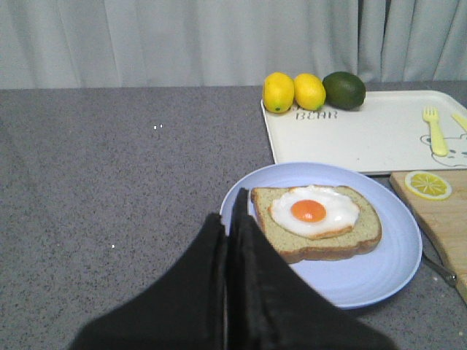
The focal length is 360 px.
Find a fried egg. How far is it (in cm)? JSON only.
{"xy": [315, 213], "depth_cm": 41.8}
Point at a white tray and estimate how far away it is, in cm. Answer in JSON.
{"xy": [365, 138], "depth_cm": 61.0}
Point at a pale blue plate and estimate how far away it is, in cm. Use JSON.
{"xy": [387, 270], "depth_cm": 39.0}
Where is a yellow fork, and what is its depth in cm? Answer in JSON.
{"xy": [436, 130], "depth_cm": 61.2}
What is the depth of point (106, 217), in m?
0.47
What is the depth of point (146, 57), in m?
0.76
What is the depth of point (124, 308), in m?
0.07
